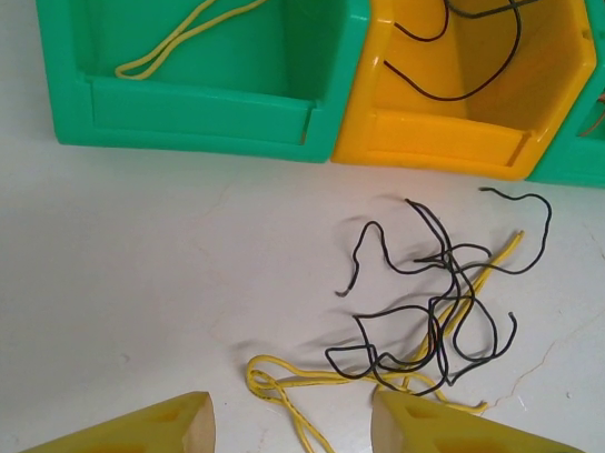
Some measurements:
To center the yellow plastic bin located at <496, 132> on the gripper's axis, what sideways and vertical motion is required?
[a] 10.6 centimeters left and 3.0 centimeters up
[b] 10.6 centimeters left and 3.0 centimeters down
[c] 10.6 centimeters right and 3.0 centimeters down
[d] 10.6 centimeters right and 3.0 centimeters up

d

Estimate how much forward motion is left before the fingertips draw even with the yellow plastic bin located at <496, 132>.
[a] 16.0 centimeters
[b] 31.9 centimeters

a

